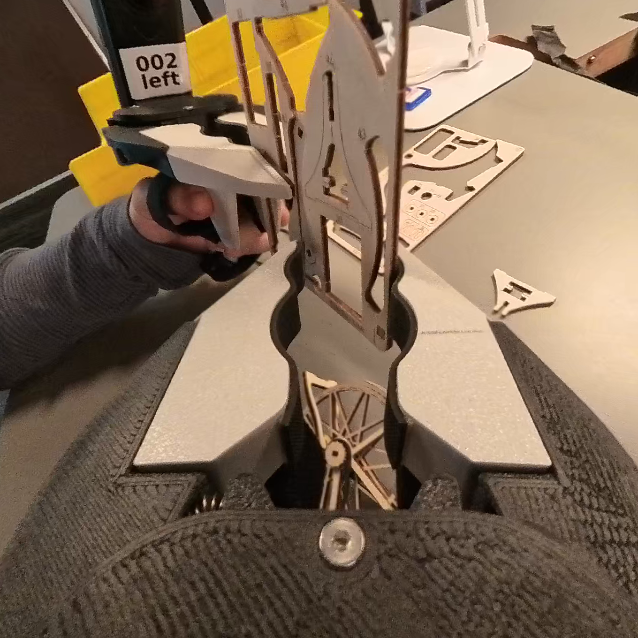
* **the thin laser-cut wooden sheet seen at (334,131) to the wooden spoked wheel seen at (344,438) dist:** 15.5 centimetres
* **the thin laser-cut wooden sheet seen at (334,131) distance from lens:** 10.6 centimetres
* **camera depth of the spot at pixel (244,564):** 5.2 centimetres
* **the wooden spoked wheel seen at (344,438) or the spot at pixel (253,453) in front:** the spot at pixel (253,453)
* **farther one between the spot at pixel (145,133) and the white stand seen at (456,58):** the white stand seen at (456,58)
